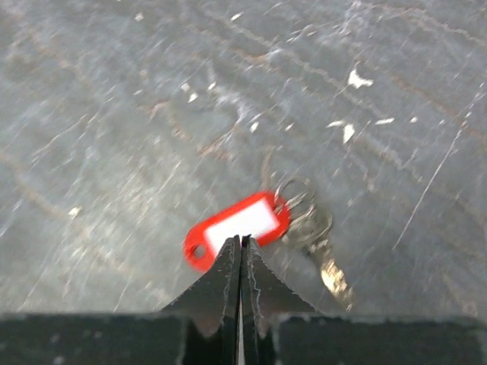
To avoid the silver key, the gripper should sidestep left.
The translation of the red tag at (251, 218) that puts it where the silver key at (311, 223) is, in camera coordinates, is 3 cm right, 0 cm down and 0 cm forward.
